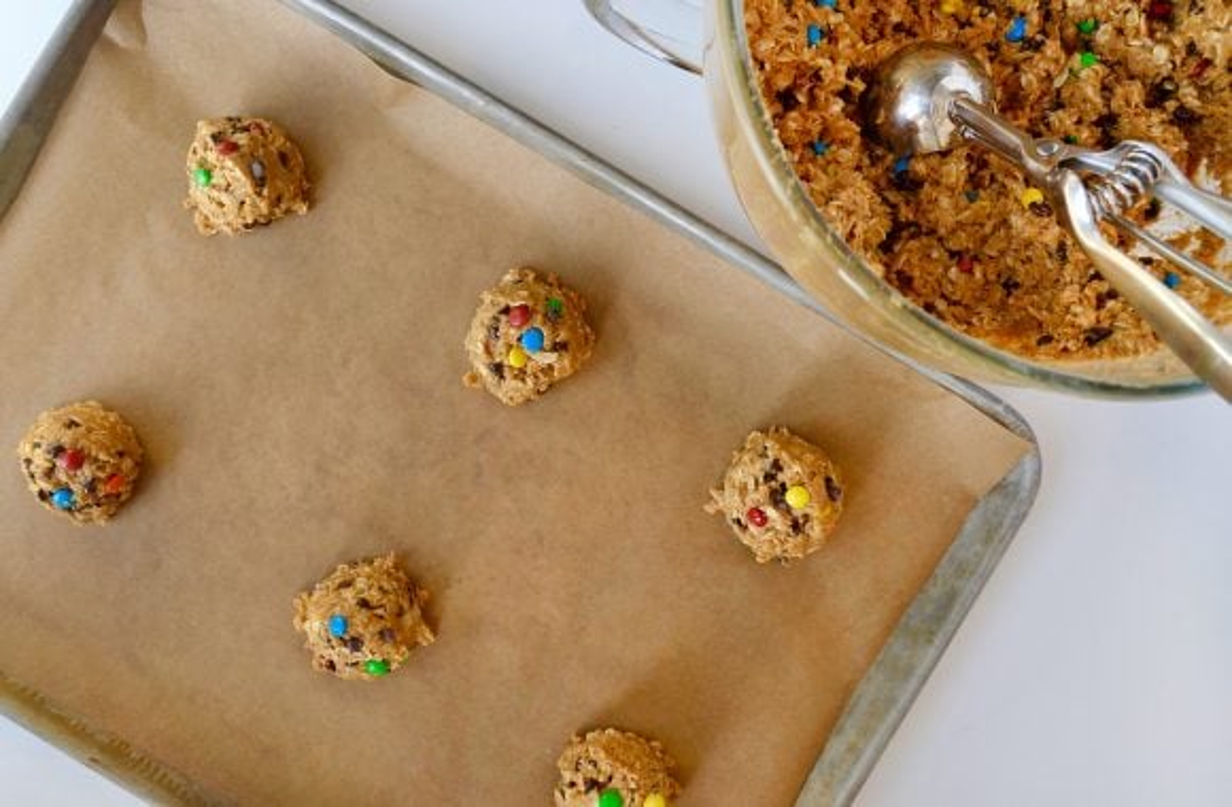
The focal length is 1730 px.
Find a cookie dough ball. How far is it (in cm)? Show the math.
Pixel: (364, 619)
Endpoints: (296, 629), (425, 599)
Size in the image = √((425 − 296)² + (629 − 599)²) = 132 px
True size ≈ 5.2 cm
Depth = focal length × true size / size in the image = 1730 × 5.2 / 132 = 68.2 cm
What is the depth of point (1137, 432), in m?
0.698
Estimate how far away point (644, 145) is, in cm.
69.7
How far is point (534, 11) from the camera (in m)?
0.698
